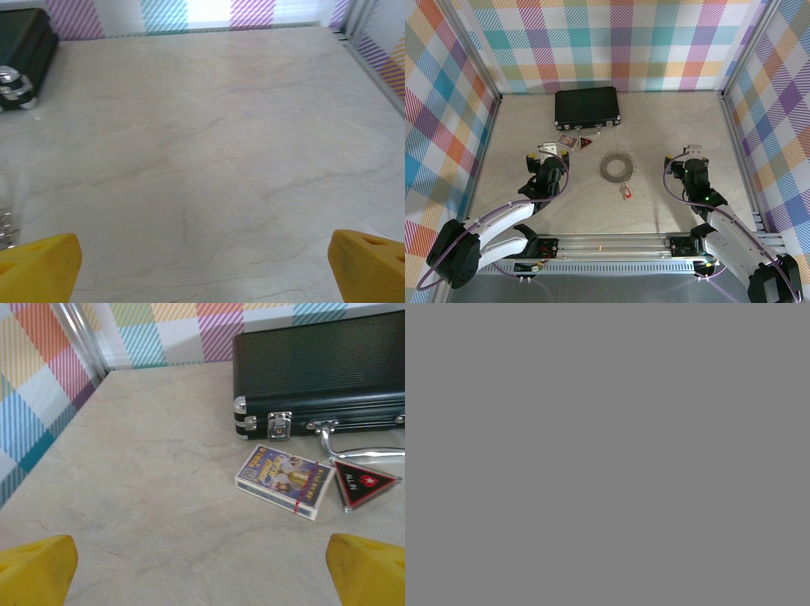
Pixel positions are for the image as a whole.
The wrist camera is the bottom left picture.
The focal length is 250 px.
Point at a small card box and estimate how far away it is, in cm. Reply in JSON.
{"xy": [284, 481], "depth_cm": 25.8}
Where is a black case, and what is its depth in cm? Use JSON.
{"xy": [322, 371], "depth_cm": 29.9}
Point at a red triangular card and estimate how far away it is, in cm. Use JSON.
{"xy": [365, 484], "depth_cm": 25.0}
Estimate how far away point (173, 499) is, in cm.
29.0
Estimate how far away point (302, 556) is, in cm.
22.2
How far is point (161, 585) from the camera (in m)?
0.23
